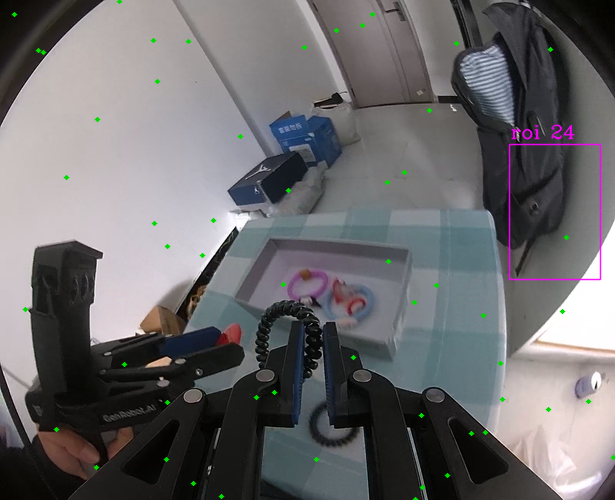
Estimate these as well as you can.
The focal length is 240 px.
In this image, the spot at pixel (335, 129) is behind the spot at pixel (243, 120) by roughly 255 millimetres.
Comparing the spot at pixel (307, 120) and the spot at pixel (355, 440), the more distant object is the spot at pixel (307, 120).
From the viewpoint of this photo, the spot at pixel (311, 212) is 1149 millimetres away.
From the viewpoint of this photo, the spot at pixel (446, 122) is 1313 millimetres away.
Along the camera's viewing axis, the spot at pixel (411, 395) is 69 millimetres out.
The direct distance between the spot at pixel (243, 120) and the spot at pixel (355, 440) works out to 1418 millimetres.
